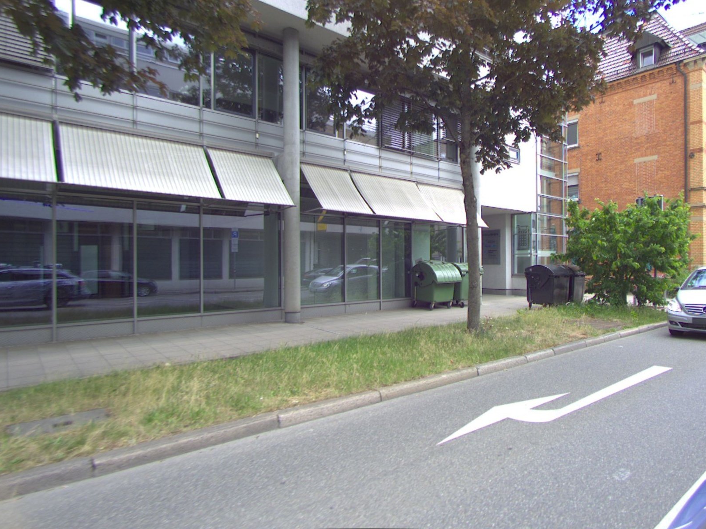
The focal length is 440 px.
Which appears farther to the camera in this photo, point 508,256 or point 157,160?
point 508,256

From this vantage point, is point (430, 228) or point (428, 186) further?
point (430, 228)

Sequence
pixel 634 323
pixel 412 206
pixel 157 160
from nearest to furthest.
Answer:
pixel 157 160 → pixel 634 323 → pixel 412 206

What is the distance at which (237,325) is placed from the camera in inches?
406

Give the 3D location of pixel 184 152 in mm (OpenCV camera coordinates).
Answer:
(-3617, -2323, 9532)

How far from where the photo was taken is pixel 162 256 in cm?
1752

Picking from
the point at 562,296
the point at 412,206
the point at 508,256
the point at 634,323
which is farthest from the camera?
the point at 508,256

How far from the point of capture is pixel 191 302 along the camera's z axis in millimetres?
15778

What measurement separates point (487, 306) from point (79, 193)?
461 inches

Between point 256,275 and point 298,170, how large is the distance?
10.3 ft

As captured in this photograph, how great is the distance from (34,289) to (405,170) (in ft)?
45.7

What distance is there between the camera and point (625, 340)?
8.95m

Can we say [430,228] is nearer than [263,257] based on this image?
No

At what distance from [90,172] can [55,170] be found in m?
1.13

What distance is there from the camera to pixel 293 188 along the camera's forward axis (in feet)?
35.3

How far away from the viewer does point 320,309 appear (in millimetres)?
12099

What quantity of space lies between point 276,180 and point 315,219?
9.66 ft

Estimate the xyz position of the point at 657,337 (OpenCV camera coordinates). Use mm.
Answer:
(6530, 1509, 9143)

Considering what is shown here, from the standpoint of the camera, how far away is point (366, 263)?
13662 millimetres

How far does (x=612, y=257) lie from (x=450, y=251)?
5804mm

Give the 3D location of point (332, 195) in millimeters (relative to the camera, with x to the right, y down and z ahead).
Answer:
(-515, -1696, 11135)

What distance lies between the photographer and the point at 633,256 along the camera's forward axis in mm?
11640

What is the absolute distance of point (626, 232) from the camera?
38.7 ft
